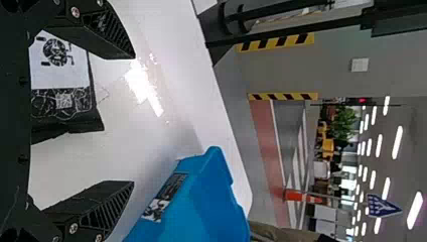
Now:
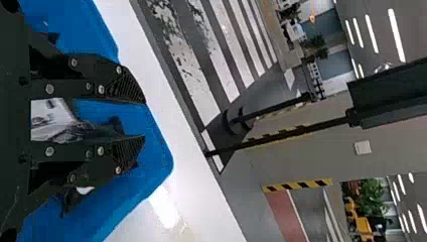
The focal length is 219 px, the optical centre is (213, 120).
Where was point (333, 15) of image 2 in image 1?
out of view
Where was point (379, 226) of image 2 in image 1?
[339, 148]
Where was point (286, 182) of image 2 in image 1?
[273, 92]
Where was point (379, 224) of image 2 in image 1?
[339, 146]
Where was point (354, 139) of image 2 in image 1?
[354, 55]
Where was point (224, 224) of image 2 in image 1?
[203, 79]
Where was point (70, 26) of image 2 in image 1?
out of view
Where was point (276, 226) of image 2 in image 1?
[254, 132]
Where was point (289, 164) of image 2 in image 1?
[280, 74]
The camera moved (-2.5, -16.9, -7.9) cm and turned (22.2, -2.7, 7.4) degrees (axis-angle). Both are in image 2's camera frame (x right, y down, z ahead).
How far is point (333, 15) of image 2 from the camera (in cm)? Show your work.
Same point in image 1: out of view, so can't triangulate
Depth by eye ≈ 1125.0 cm
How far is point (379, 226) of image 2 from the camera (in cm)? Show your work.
Same point in image 1: (339, 148)
Lens distortion: small
Corrected for the turn = (339, 148) rotated by (-22.2, 2.7, -7.4) degrees = (379, 225)
Disparity in y = 225 − 226 = -1 px, too small to triangulate
Depth by eye ≈ 855.8 cm
